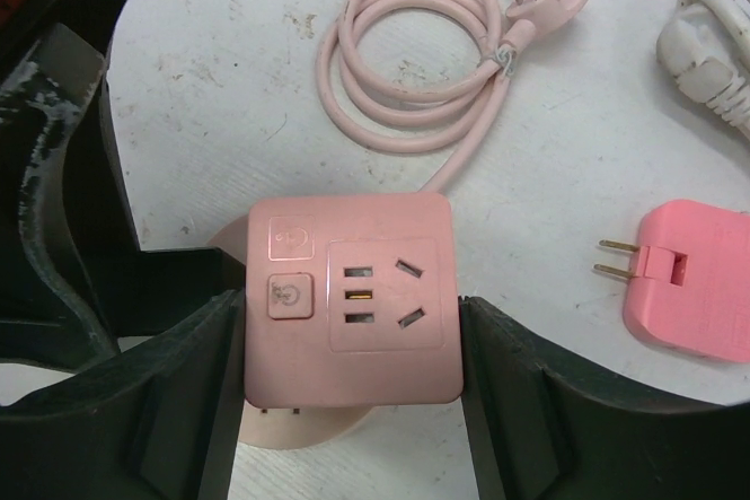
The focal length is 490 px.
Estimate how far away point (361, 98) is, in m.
0.251
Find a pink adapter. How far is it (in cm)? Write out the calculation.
Location: (351, 262)
Endpoints: (247, 304), (457, 297)
Size in the image = √((457 − 247)² + (304 − 297)²) = 210 px
Actual size ≈ 5.7 cm
Depth = focal length × actual size / size in the image = 490 × 5.7 / 210 = 13.3 cm
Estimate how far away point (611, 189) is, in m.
0.235
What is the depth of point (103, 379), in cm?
8.1
